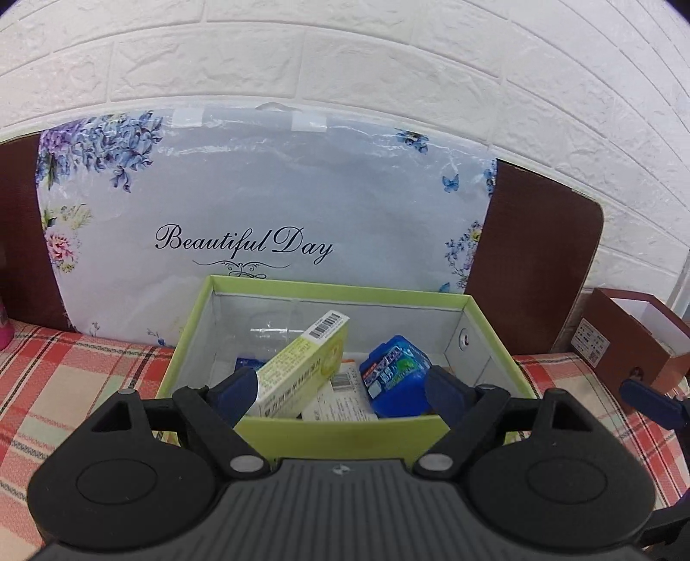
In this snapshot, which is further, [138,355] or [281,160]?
[138,355]

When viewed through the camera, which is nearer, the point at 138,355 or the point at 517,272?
the point at 138,355

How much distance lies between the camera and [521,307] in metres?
0.366

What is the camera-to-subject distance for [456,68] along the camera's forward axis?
0.790 ft

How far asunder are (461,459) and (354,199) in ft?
0.814

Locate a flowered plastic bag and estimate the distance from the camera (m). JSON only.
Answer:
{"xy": [268, 207], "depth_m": 0.272}

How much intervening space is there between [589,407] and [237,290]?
459 mm

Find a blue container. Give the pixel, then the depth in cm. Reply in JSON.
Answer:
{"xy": [397, 376], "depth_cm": 26.0}

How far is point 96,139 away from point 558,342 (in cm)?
66.4

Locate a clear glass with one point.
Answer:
(276,328)

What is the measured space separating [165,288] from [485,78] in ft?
1.293

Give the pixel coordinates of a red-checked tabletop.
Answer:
(65, 380)

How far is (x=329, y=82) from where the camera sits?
24.2cm

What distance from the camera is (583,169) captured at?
0.303m

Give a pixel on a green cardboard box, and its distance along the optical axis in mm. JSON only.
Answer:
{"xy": [345, 436], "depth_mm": 189}

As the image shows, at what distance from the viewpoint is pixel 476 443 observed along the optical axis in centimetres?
6.6

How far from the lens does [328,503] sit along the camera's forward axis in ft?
0.161

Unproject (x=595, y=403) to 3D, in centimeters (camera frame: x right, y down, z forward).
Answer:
(34.9, 15.2, 31.6)

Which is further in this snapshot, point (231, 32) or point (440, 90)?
point (440, 90)

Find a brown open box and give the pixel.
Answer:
(630, 341)

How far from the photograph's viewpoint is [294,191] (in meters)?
0.268

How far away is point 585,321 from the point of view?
39.9 centimetres

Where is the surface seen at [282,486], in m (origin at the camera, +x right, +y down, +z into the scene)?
(-0.011, 0.037, 0.053)
